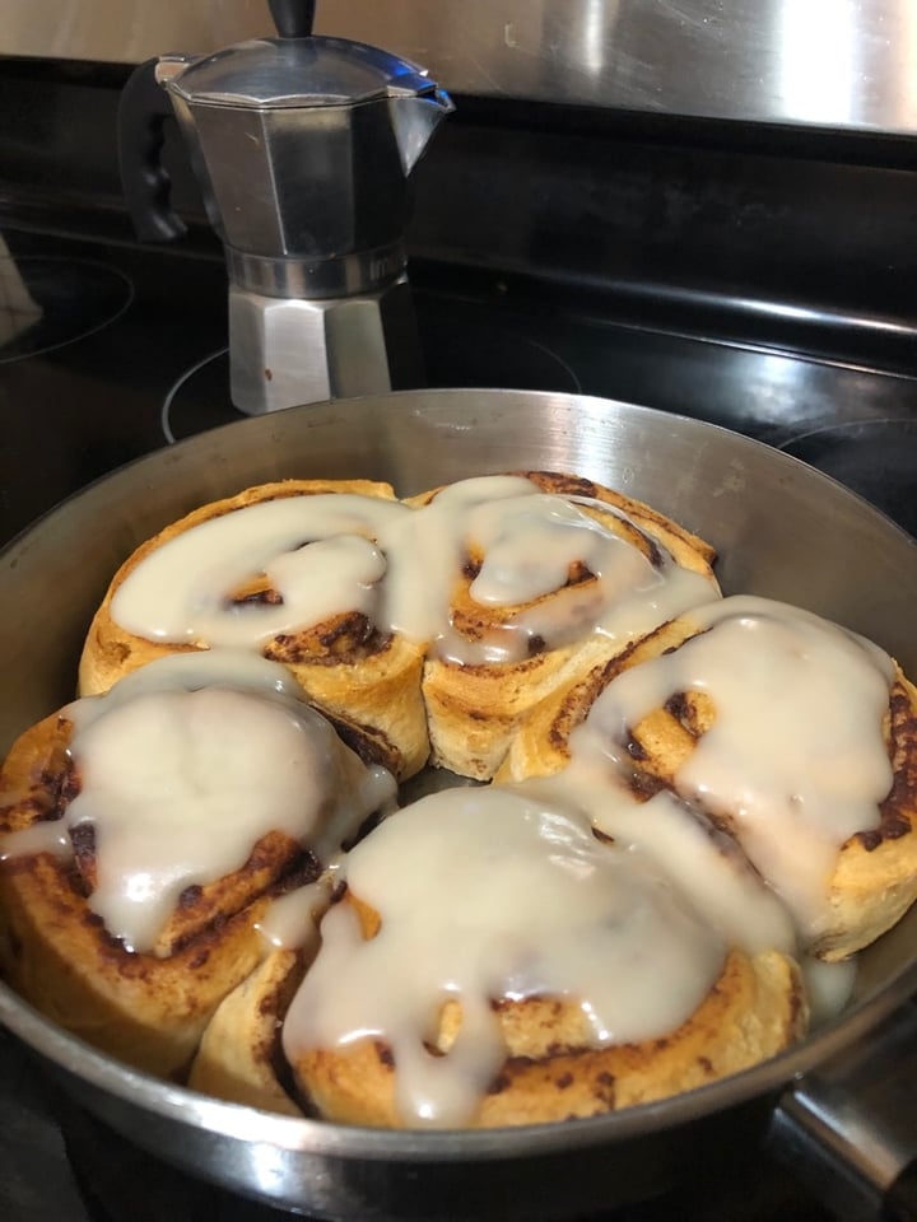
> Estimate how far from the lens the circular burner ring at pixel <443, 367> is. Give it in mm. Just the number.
541
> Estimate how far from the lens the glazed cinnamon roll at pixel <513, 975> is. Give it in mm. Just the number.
307
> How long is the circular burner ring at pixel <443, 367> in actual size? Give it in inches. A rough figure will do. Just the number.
6
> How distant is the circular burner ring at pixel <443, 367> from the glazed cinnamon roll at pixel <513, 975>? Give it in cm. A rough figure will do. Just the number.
28
